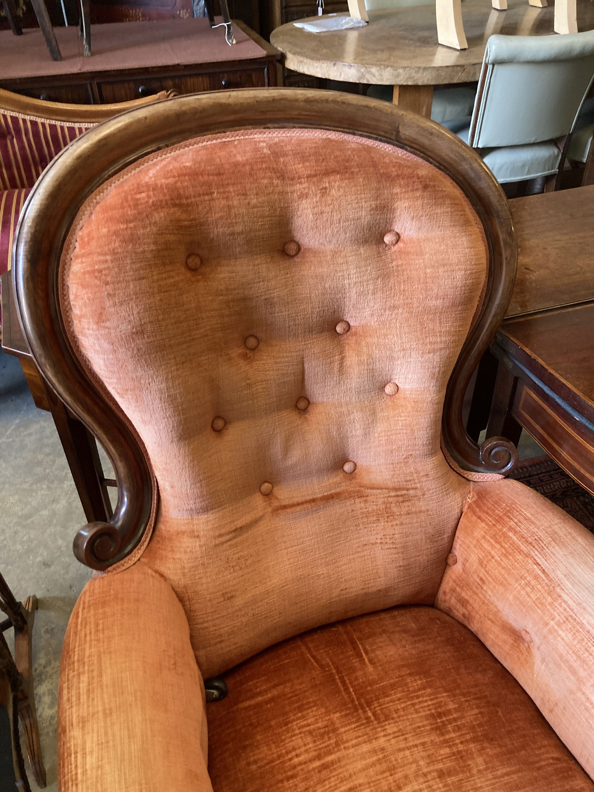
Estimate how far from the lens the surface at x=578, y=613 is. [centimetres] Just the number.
91.0

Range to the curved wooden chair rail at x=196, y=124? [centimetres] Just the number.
85.7

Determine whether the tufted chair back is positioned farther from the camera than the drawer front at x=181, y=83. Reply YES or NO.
NO

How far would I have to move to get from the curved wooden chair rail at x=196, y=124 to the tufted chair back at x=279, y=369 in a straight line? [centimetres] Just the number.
28.8

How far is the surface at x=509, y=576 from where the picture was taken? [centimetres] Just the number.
96.8

